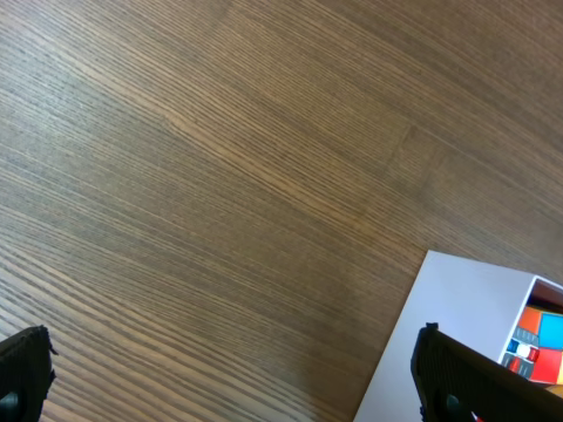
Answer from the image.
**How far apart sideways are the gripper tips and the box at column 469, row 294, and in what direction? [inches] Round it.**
6 in to the right.

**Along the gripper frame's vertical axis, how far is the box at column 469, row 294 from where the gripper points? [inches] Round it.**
3 in down.

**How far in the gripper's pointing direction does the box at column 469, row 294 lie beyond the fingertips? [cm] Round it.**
13 cm.

